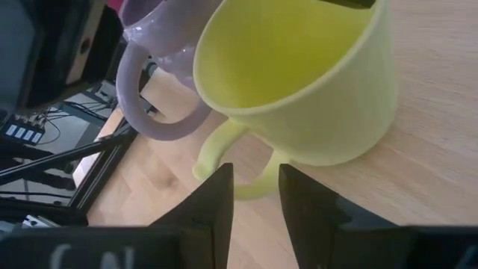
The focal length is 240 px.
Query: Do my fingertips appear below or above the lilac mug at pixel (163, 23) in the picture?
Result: Below
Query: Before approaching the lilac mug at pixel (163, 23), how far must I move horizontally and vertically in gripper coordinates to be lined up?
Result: 5.3 centimeters left, 6.6 centimeters up
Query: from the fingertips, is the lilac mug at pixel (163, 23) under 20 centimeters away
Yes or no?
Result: Yes
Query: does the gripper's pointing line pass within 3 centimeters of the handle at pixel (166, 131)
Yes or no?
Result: No
